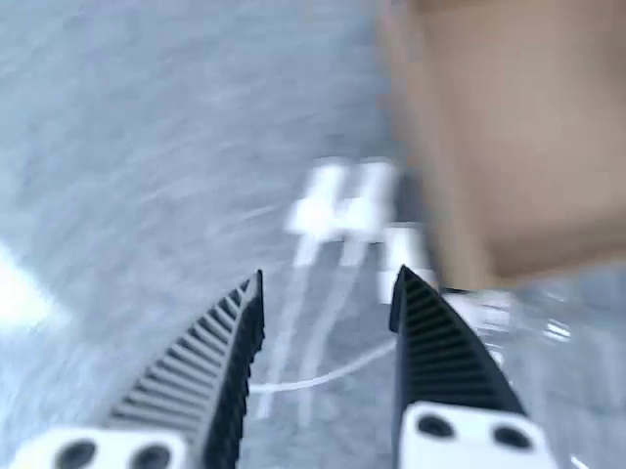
Seen from the camera, the spot at (284, 381) lies at a depth of 9 in.
The range from the camera to the spot at (538, 22) is 10 in.
The spot at (558, 94) lies at roughly 10 in from the camera.
